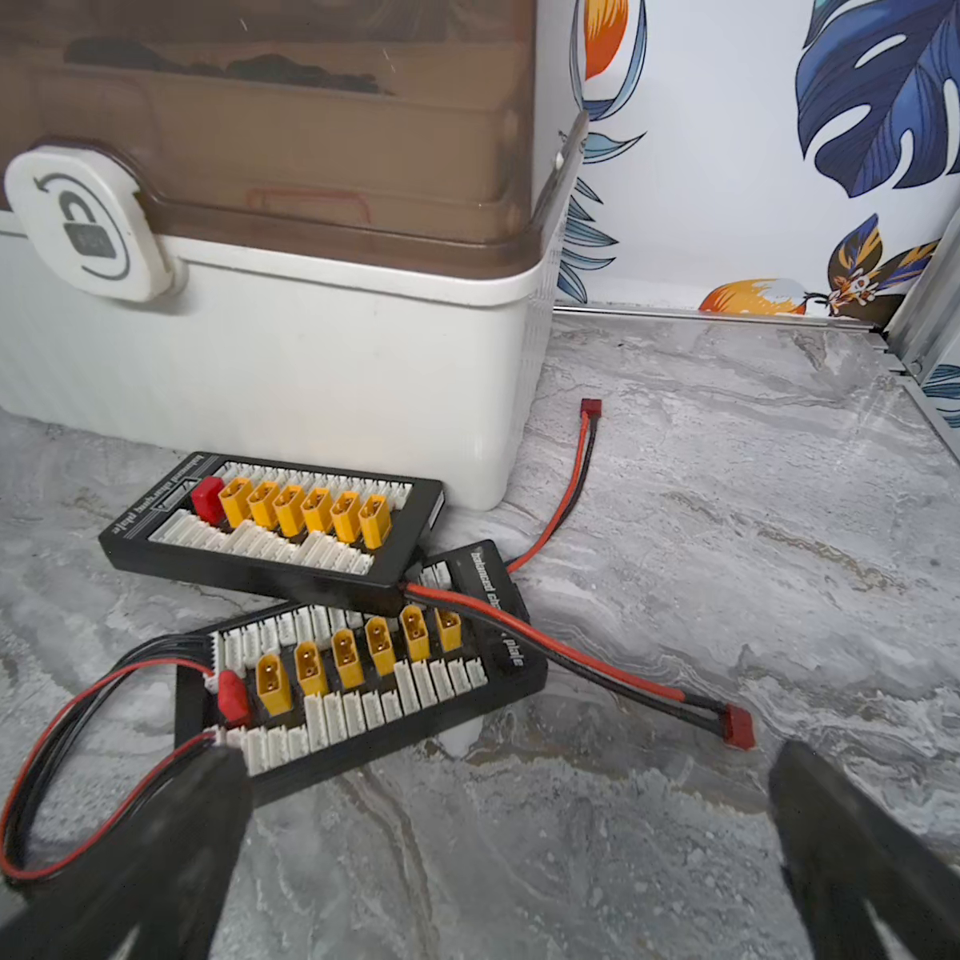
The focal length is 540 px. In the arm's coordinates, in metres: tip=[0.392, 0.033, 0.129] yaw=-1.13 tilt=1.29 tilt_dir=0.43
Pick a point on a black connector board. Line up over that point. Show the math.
Black connector board: pixel (490, 654)
Where the gripper would land: (496, 921)
Gap right in the picture ≈ -0.005 m
Gap up in the picture ≈ 0.078 m
Picture right, in the arm's axes = (cos(yaw), sin(yaw)) = (cos(-1.13), sin(-1.13)) = (0.427, -0.904)
Picture up, in the arm's axes = (-sin(yaw), cos(yaw)) = (0.904, 0.427)
Move = gap right * picture right + gap up * picture up = -0.005 * (0.427, -0.904) + 0.078 * (0.904, 0.427) = (0.068, 0.038) m
Target = tip + move = (0.392, 0.033) + (0.068, 0.038) = (0.460, 0.071) m
Distance to move = sqrt(0.068^2 + 0.038^2) = 0.078 m
Lined up to begin with (within 0.02 m)? 0.078 >= 0.02, so no
